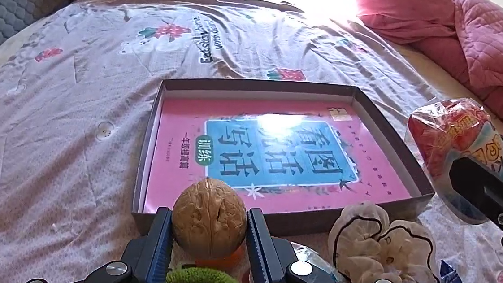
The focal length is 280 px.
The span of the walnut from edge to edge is 3.0 cm.
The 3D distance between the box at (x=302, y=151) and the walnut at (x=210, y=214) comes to 23.5 cm.
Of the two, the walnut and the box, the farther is the box.
